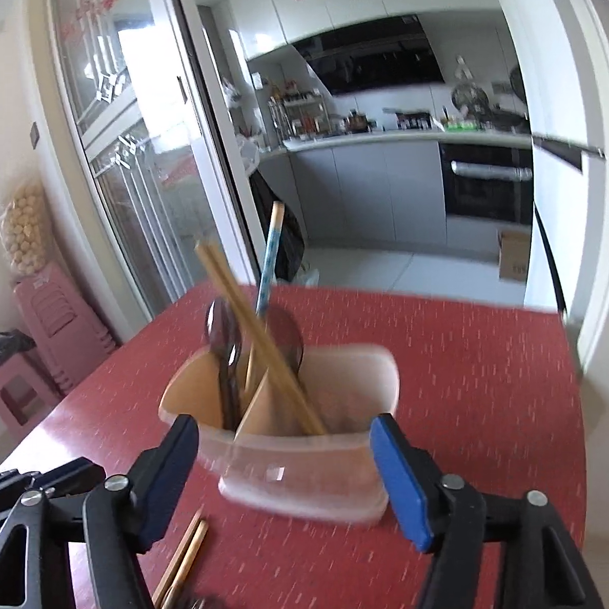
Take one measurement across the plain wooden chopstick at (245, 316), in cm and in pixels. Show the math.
Physical size ~ 15.6 cm
Endpoints: (202, 244), (315, 434)
Apparent size = sqrt((315 - 202)**2 + (434 - 244)**2) = 221 px
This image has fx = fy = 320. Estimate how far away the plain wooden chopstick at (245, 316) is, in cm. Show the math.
Distance from the camera = focal length * physical size / apparent size = 320 * 15.6 / 221 = 22.6 cm
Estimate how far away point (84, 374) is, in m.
1.31
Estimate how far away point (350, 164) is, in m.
1.68
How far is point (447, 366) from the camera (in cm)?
33.7
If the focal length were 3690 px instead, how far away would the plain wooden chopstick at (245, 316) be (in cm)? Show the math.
Distance from the camera = focal length * physical size / apparent size = 3690 * 15.6 / 221 = 260.5 cm
